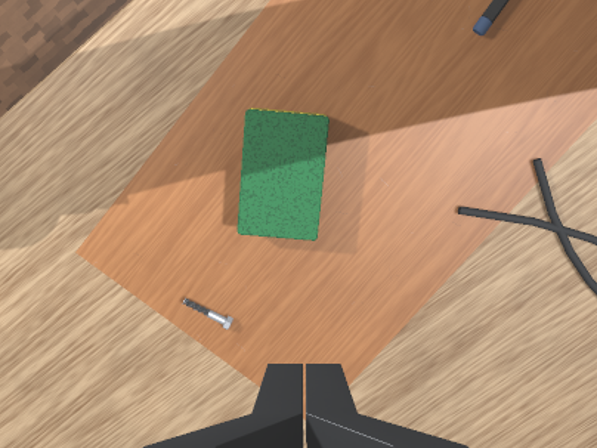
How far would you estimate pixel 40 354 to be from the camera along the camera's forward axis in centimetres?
42.6

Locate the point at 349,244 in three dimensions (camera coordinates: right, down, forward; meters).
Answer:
(0.039, 0.015, 0.405)

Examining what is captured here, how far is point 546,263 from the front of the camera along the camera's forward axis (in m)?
0.412

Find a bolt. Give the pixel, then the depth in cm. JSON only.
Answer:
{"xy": [210, 314], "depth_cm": 41.1}

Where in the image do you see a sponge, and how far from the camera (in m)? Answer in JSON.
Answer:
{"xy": [282, 173], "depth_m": 0.361}

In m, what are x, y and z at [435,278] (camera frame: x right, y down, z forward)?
(0.105, 0.042, 0.413)

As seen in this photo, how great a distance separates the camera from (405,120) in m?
0.382

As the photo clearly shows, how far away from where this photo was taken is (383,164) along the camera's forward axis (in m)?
0.390

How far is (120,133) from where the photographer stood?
0.383 meters

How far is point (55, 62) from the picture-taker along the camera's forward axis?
39.41 inches

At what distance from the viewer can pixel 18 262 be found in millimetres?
407

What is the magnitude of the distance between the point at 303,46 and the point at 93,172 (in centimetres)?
17.8

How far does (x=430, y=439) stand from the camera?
0.096 metres
